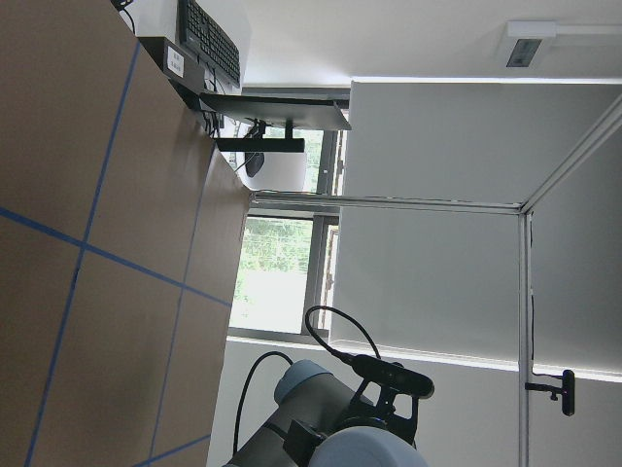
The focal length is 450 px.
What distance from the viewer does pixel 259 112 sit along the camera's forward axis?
3.681ft

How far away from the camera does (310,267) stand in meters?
2.631

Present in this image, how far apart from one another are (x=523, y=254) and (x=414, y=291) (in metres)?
1.052

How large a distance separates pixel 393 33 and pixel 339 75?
19.32 inches

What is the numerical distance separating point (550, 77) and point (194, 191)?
7.818 ft

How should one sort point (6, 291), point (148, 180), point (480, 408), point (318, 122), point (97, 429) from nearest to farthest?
point (6, 291), point (97, 429), point (148, 180), point (318, 122), point (480, 408)

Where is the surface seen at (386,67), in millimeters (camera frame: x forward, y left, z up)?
(2628, -438, 977)

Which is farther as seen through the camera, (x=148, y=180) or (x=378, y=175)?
(x=378, y=175)

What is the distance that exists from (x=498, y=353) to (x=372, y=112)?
1522 millimetres

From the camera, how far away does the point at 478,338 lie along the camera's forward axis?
2313 millimetres

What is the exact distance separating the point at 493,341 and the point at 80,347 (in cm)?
206.8

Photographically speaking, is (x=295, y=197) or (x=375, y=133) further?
(x=375, y=133)

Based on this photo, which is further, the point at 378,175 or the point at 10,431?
the point at 378,175

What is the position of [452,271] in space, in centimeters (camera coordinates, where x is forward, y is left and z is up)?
(240.1, -75.2, -19.4)

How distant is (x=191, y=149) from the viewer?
1.062 meters

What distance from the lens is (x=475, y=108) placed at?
2.636m

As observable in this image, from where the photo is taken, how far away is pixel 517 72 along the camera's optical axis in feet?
8.449

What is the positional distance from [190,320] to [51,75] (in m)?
0.670

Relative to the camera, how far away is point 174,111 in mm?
960

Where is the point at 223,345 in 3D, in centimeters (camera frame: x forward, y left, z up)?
(136.4, 26.6, -33.4)

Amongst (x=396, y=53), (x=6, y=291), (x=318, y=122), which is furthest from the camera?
(x=396, y=53)

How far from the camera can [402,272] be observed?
243.7cm

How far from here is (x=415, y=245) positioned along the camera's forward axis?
2.454 meters
